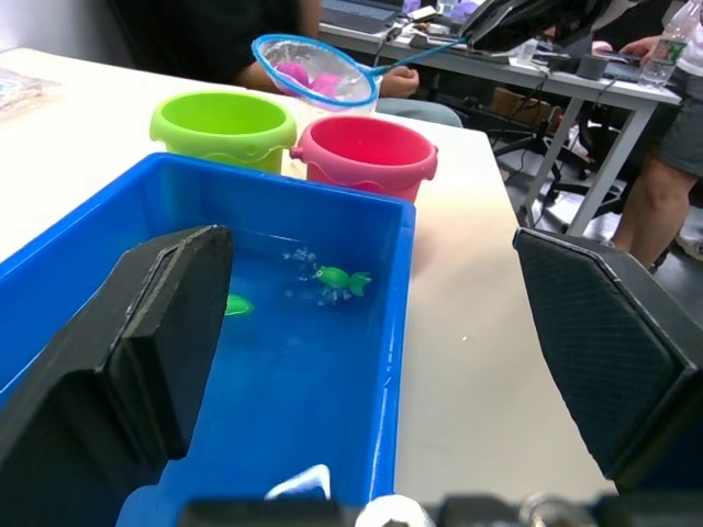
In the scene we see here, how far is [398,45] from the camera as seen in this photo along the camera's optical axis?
1071 millimetres

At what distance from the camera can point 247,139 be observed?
0.325 meters

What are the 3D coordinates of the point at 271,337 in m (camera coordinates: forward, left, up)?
(0.265, 0.048, -0.044)

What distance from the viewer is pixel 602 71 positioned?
1037mm

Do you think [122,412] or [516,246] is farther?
[516,246]

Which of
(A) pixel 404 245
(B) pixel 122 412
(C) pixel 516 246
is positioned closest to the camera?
(B) pixel 122 412

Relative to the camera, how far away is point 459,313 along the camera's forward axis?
0.324m

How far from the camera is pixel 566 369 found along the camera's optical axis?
0.078m

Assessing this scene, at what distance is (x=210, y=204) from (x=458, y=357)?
0.683 ft

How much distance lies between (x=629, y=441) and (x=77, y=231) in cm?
26.2

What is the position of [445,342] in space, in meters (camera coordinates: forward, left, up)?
(0.297, -0.065, -0.052)

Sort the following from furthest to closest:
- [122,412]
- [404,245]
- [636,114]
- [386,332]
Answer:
[636,114]
[404,245]
[386,332]
[122,412]

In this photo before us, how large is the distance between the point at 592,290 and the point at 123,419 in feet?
0.239

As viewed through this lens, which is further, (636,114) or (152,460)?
(636,114)

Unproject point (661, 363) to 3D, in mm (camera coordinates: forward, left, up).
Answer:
(57, -42, -13)

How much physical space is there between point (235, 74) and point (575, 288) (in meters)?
0.953

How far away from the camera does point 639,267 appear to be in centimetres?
7.0

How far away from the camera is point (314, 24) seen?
1024mm

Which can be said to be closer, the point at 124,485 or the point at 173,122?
the point at 124,485

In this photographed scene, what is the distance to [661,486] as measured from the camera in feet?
0.199

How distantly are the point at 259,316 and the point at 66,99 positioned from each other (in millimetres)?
504

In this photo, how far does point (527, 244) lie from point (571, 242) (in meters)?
0.014

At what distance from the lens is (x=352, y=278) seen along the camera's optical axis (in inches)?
12.39
